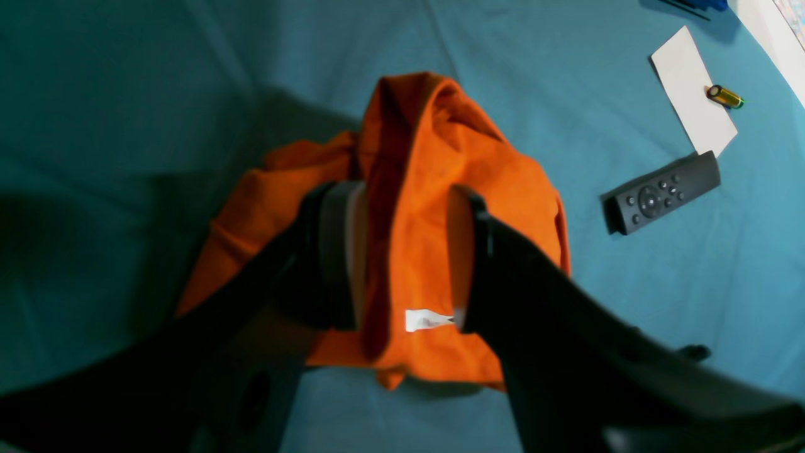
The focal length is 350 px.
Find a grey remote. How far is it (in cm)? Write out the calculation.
Pixel: (671, 186)
Edge pixels: (652, 172), (672, 210)
Size in the image = sqrt((672 - 652)^2 + (210 - 172)^2) = 43 px
Real size ≈ 4.1 cm
Depth = focal length * real size / size in the image = 350 * 4.1 / 43 = 33.4 cm
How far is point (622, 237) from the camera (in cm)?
32.0
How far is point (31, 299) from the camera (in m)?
0.16
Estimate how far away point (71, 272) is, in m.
0.16
